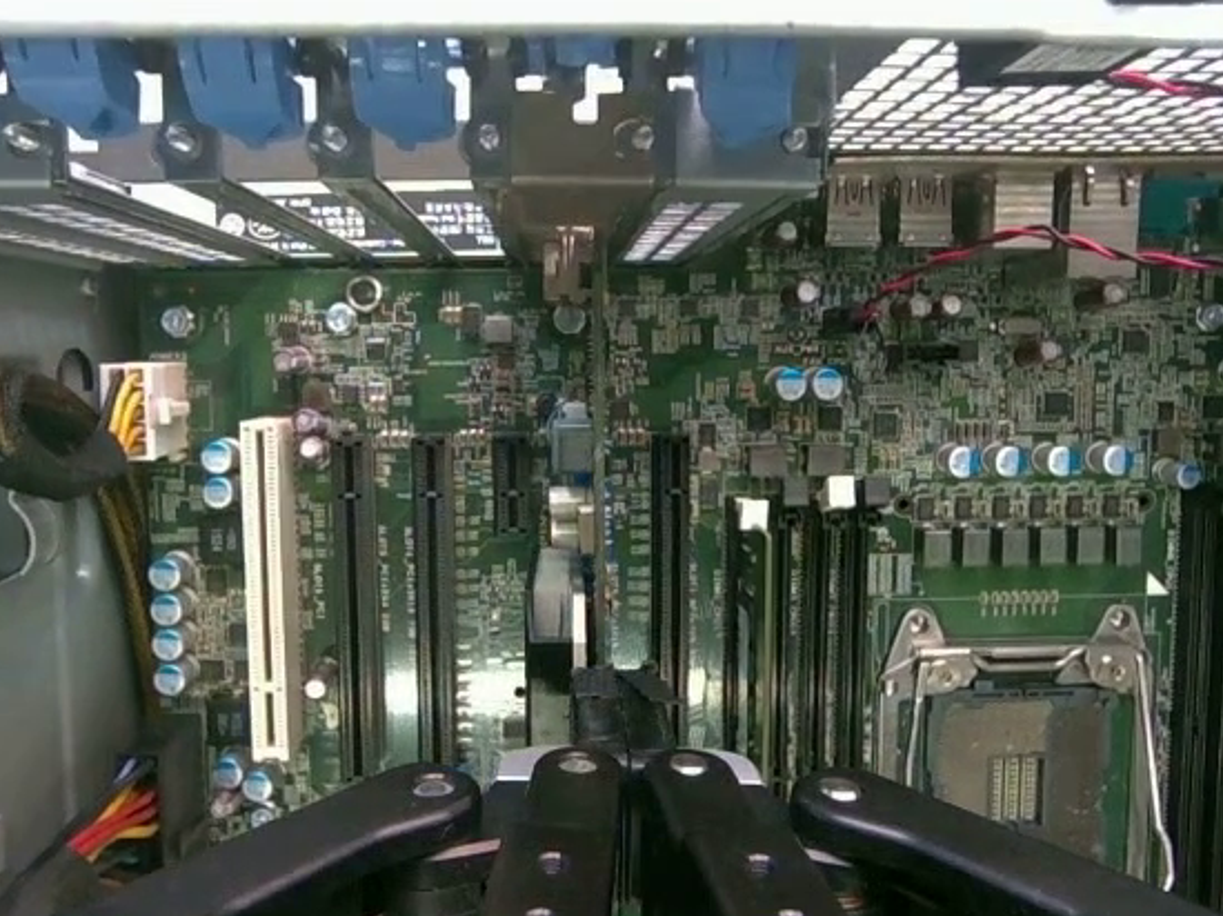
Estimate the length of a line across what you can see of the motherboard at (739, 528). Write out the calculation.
Physical size ≈ 27.4 cm
Edges: (151, 502), (1180, 548)
Size in the image = √((1180 - 151)² + (548 - 502)²) = 1030 px
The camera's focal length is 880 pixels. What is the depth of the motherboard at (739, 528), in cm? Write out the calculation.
Distance from the camera = focal length · physical size / size in the image = 880 · 27.4 / 1030 = 23.4 cm
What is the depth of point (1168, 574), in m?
0.235
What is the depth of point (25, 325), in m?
0.187
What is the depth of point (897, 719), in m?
0.235
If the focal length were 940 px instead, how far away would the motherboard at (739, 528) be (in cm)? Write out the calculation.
Distance from the camera = focal length · physical size / size in the image = 940 · 27.4 / 1030 = 25.0 cm
